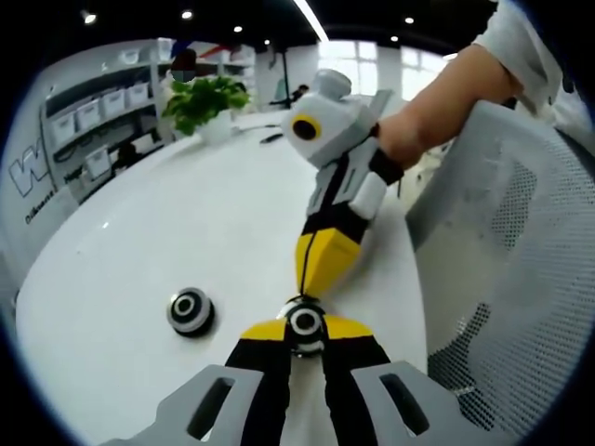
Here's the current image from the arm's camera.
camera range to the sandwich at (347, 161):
not in this picture
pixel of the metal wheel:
(304, 321)
